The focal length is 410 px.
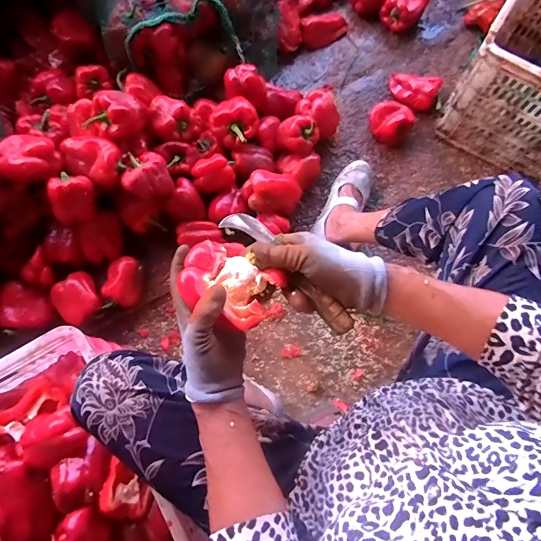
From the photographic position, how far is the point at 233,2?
0.93 metres

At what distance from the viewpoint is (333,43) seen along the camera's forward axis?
1154 mm

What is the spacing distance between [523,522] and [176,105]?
0.86 m

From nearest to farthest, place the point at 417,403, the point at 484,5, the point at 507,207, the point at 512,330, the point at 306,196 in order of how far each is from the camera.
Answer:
the point at 512,330
the point at 417,403
the point at 507,207
the point at 306,196
the point at 484,5

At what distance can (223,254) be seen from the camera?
1.513 feet

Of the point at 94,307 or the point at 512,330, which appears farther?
the point at 94,307

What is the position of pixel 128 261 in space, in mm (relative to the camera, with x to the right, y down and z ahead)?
(-307, -20, 886)

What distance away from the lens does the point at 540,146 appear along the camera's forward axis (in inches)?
37.47

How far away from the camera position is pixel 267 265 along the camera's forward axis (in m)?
0.43

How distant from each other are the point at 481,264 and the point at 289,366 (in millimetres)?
487

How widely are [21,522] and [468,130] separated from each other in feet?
3.98

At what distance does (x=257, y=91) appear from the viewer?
3.087 feet

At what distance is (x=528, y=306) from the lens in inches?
15.55

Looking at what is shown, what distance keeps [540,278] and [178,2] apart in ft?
2.88

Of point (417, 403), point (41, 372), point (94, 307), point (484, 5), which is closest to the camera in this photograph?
point (417, 403)

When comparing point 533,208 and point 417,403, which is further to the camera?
point 533,208

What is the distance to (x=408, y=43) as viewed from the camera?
3.912ft

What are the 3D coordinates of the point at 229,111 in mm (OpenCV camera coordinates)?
(-89, -346, 892)

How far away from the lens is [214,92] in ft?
3.45

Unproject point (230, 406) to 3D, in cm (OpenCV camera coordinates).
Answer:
(-4.2, 14.2, 42.9)

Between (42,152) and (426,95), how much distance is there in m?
0.92

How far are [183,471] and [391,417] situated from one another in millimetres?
242

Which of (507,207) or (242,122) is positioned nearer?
(507,207)
